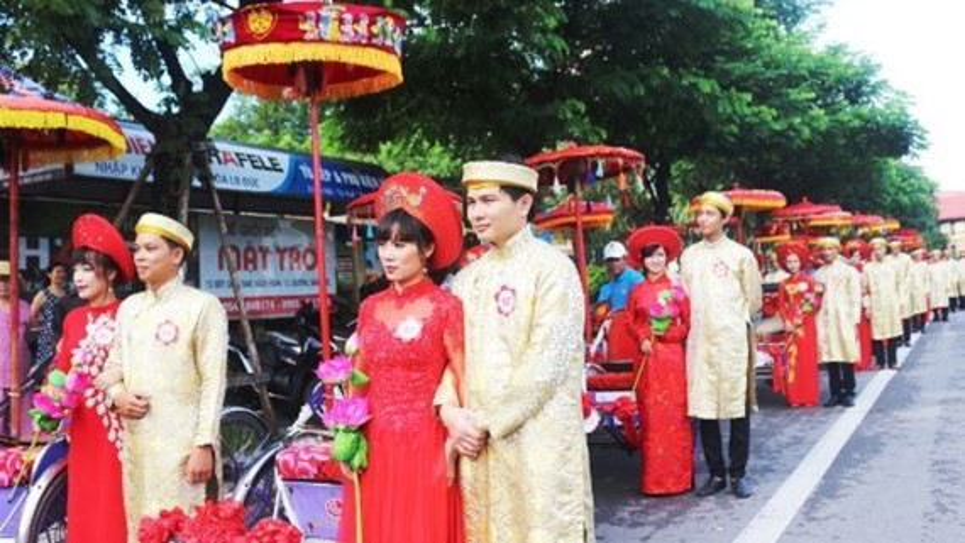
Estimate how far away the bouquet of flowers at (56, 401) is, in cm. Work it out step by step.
Edges: (80, 372), (37, 431)
Actual span ≈ 32.3 cm
Apparent span = √((80 − 37)² + (431 − 372)²) = 73 px
Focal length ≈ 950 px
Depth = focal length × actual span ÷ apparent span = 950 × 32.3 ÷ 73 = 420.3 cm
